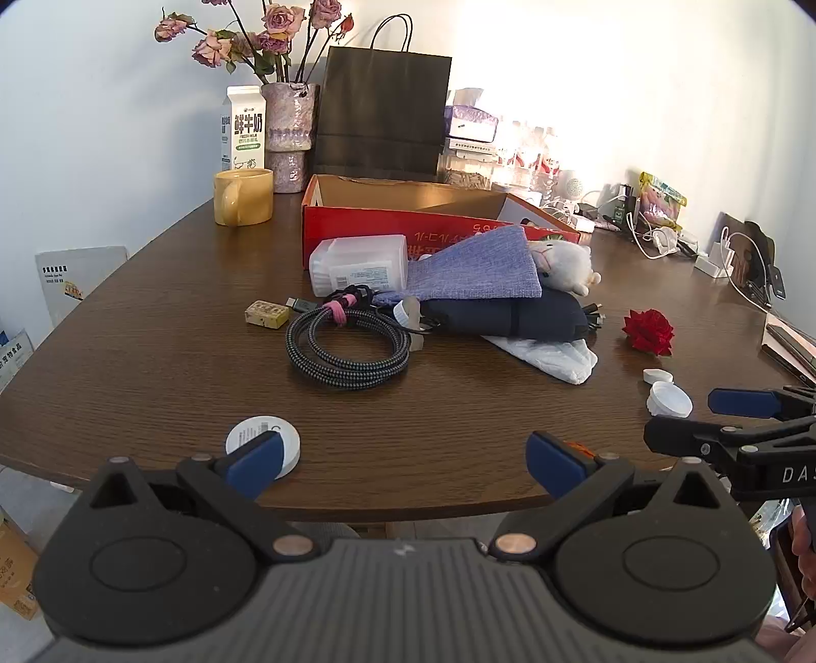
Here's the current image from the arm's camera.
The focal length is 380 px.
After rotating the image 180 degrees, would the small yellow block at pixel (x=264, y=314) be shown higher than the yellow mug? Yes.
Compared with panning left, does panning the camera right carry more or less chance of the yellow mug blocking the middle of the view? Less.
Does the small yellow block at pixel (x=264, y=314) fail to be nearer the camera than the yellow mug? No.
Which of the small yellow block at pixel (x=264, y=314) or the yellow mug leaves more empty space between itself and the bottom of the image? The yellow mug.
